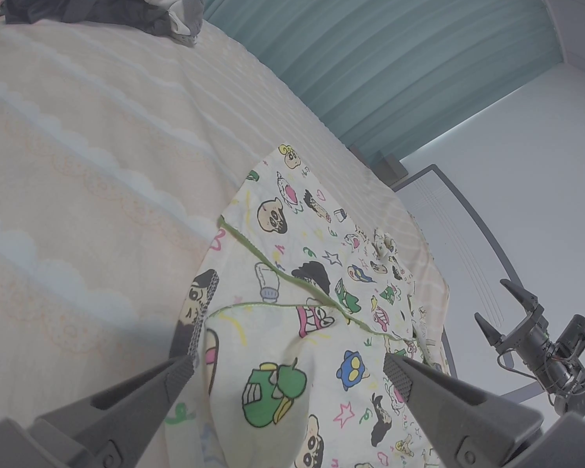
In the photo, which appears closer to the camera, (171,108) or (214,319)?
(214,319)

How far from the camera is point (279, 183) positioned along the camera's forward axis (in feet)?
0.849

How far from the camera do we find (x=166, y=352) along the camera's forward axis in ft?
0.260

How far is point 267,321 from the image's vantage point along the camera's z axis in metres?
0.128

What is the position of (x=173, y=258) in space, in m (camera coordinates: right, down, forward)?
(-0.072, 0.013, 0.110)

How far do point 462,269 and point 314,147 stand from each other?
94.8cm

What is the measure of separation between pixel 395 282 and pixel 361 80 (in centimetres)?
139.4

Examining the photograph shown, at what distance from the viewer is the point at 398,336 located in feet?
0.963

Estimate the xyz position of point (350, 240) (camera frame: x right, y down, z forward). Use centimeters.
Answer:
(9.0, 1.0, 31.3)

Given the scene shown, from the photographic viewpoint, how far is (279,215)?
21.7 cm

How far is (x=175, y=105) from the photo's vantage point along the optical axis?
0.606 feet

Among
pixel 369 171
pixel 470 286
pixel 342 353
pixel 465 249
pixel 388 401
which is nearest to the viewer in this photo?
pixel 342 353

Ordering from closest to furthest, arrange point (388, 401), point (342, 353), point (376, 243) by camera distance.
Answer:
point (342, 353)
point (388, 401)
point (376, 243)

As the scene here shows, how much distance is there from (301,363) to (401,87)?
1753mm

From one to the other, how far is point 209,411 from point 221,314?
0.176 ft

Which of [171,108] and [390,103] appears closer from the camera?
[171,108]

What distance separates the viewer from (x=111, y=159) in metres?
0.106

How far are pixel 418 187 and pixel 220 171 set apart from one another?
1515 mm

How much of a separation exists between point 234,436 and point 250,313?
0.072 m

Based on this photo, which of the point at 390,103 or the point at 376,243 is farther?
the point at 390,103

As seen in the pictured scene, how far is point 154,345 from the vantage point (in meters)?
0.077

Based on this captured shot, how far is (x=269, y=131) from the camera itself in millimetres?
352

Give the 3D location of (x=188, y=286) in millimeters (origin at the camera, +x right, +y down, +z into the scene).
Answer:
(-61, 30, 108)
